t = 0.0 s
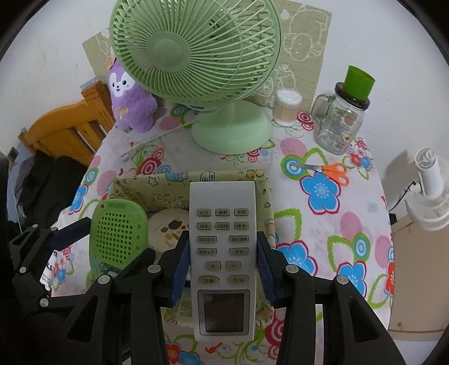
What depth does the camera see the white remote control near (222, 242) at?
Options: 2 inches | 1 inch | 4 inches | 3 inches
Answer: 4 inches
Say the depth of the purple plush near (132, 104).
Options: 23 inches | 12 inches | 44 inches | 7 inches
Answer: 12 inches
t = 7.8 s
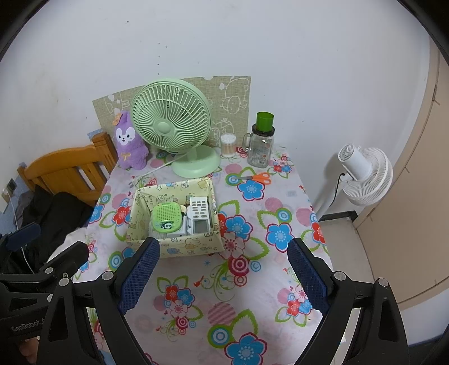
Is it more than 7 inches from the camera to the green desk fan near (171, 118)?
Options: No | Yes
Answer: Yes
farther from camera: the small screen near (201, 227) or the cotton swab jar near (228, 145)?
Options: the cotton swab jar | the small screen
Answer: the cotton swab jar
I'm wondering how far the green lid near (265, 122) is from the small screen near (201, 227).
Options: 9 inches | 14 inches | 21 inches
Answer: 14 inches
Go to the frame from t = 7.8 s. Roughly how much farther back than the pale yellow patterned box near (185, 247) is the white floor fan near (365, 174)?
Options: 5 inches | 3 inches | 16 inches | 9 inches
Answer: 9 inches
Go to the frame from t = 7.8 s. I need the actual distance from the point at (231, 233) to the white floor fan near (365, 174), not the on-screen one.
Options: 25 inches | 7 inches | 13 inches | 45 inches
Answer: 25 inches
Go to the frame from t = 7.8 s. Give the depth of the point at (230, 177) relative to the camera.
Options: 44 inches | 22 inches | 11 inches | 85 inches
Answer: 22 inches
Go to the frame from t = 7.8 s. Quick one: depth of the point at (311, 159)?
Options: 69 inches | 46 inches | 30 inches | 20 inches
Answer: 30 inches
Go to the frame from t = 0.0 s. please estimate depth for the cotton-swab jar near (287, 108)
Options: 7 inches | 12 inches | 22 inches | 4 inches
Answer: 12 inches
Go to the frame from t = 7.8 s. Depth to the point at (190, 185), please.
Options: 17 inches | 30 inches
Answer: 17 inches
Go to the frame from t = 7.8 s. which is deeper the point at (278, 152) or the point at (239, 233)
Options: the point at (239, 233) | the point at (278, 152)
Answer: the point at (278, 152)
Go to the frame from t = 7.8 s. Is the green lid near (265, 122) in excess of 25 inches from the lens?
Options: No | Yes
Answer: No
